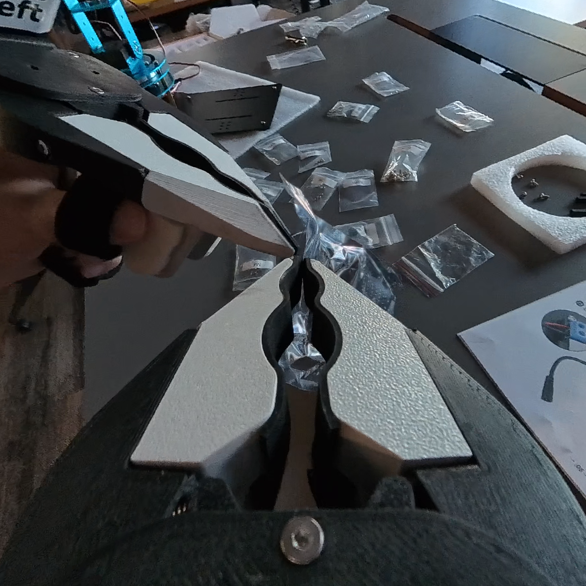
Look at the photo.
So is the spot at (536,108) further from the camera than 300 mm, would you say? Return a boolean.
True
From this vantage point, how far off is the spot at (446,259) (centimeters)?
31 cm.
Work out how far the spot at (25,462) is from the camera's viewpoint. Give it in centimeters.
It's about 141 cm away.
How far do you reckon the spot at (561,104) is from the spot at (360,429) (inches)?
Straight line: 21 in.
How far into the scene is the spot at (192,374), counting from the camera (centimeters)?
The spot at (192,374) sits about 8 cm away.
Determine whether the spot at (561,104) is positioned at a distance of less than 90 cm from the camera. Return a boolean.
True
